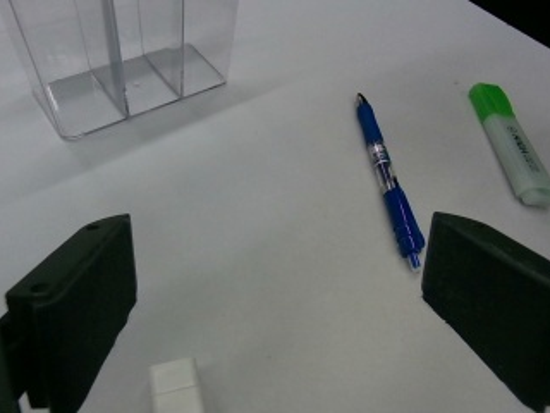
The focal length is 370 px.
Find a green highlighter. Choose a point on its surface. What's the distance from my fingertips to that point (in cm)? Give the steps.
Where the fingertips would meet: pixel (282, 231), depth ≈ 11.4 cm
Green highlighter: pixel (514, 145), depth ≈ 27.6 cm
Forward = object depth − fingertip depth = 27.6 − 11.4 = 16.2 cm
Right of the fingertips ≈ 18.7 cm
Down from the fingertips ≈ -5.3 cm
Total distance = √(forward² + right² + down²) = √(16.2² + 18.7² + (-5.3)²) = 25.3 cm
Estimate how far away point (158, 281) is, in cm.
19.3
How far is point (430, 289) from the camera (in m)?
0.095
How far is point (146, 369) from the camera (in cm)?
16.9
